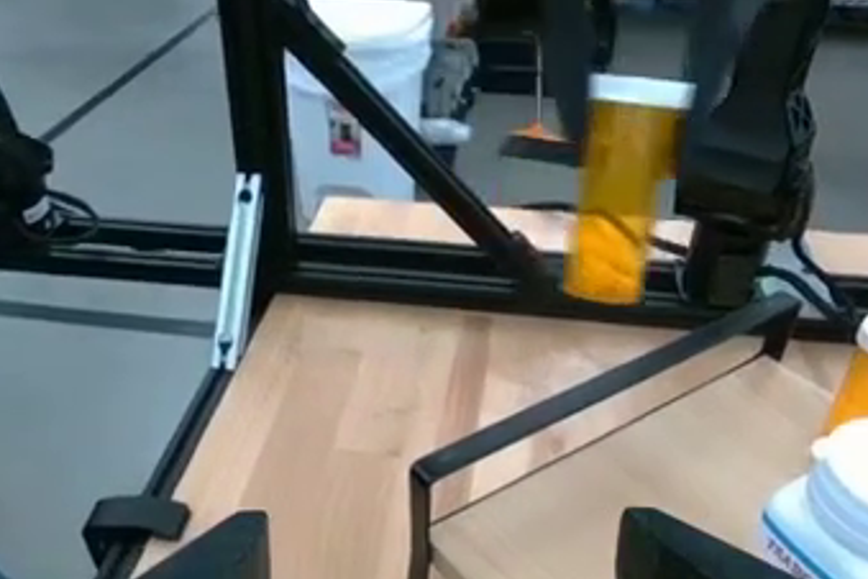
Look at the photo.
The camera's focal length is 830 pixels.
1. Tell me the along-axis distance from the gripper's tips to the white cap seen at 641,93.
13.9 cm
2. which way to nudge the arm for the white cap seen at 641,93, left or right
right
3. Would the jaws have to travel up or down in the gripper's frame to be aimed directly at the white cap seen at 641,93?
up
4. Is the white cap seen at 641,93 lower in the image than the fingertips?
no
